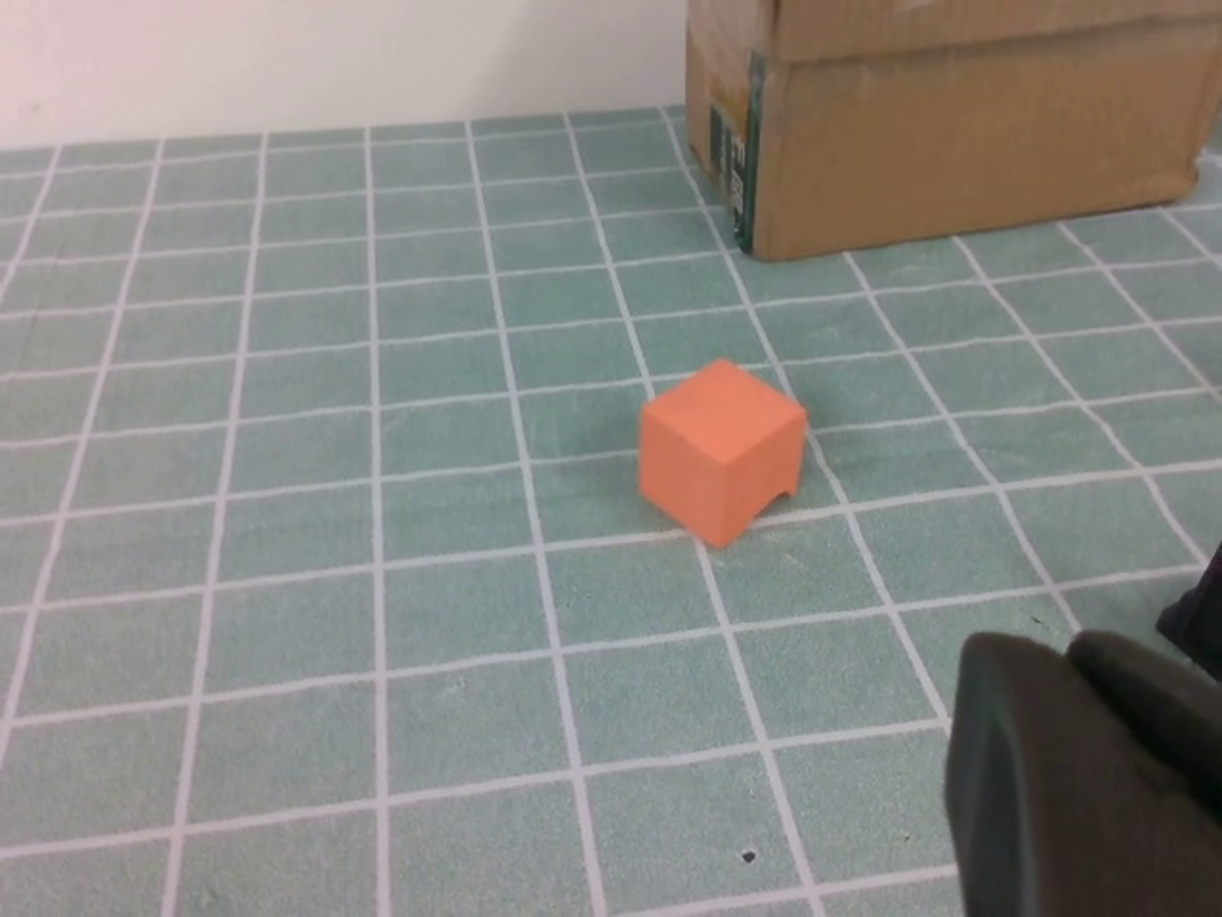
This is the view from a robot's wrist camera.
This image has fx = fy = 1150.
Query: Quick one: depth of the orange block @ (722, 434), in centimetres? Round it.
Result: about 33 cm
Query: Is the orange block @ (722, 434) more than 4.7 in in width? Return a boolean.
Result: false
